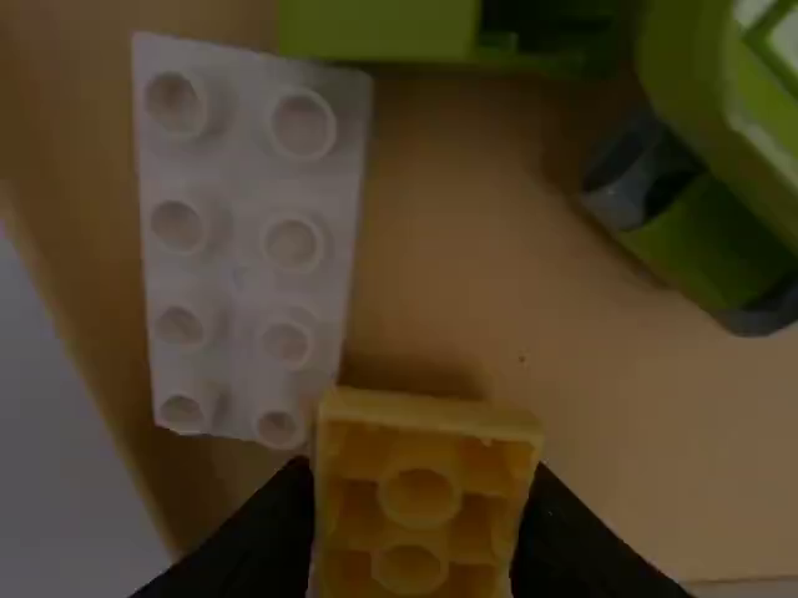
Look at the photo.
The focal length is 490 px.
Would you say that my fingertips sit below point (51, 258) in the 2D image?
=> yes
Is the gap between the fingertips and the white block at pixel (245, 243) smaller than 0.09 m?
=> yes
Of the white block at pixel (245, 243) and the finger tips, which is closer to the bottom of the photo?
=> the finger tips
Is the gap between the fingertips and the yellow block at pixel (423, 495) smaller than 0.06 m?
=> yes
